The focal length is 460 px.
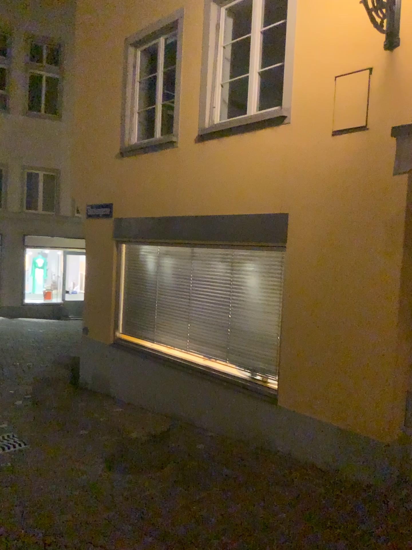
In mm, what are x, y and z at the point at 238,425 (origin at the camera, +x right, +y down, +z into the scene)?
(346, 1637, 4789)

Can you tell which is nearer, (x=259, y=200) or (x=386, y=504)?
(x=386, y=504)

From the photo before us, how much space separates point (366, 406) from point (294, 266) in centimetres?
136

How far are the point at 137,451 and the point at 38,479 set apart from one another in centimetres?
88

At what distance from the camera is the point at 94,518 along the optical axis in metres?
3.27

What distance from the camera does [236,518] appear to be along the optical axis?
3234 millimetres

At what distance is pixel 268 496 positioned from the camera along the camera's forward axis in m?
3.53

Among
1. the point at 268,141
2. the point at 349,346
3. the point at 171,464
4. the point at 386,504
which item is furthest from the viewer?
the point at 268,141

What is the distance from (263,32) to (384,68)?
1.57 meters

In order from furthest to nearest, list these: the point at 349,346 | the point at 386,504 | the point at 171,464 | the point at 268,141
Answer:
the point at 268,141 → the point at 171,464 → the point at 349,346 → the point at 386,504

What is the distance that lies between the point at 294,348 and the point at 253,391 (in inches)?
30.1

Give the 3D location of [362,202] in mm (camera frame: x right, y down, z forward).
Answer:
(1299, -552, 3770)

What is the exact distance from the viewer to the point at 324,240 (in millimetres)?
4059

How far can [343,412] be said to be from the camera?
12.8 ft

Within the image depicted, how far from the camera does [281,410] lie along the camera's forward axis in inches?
172

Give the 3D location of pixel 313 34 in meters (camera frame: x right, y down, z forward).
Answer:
(0.98, -2.13, 4.15)

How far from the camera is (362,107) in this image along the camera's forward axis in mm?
3775

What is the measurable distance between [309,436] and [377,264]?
5.50ft

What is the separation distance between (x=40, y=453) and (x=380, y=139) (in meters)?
4.15

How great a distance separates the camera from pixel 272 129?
4516 millimetres

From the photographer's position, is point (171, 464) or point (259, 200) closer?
point (171, 464)

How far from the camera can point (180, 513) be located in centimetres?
331
